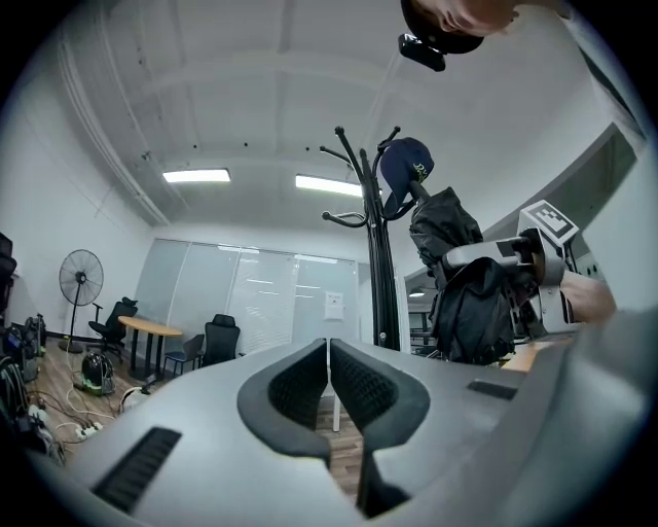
**I want to know how far the umbrella at (459, 278) is from the rack at (382, 268). Use feet. Answer in JSON.**
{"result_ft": 0.7}

**How far from the camera would you say the umbrella at (459, 278) is? Use feet. Answer in JSON.**
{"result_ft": 0.4}

**Checking: how far is the spot at pixel (229, 219) from my camera right now? Use feet. Answer in JSON.**
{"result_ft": 9.7}

**How do the rack at (382, 268) and the spot at pixel (212, 313) compare, which is closer to the camera? Answer in JSON.**
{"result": "rack at (382, 268)"}

**Tell me how far into the scene the spot at pixel (331, 179) sits, measured from the camera. Use feet. Answer in JSON.**
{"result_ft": 6.5}

**Next: the spot at pixel (257, 262) or the spot at pixel (356, 235), which is closer to the camera? Answer in JSON.**
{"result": "spot at pixel (257, 262)"}

**Please tell me the depth of the spot at pixel (297, 202) as seen from the camera. Use feet. Answer in JSON.**
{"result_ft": 10.2}

